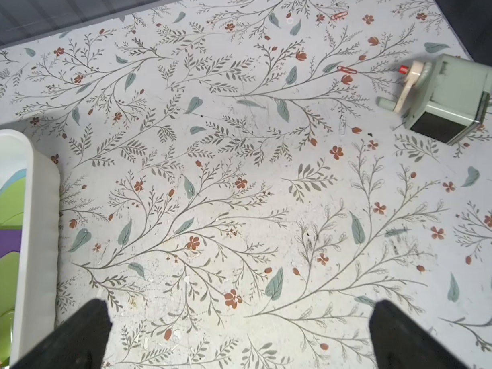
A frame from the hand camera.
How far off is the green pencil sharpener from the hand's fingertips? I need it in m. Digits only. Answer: 0.322
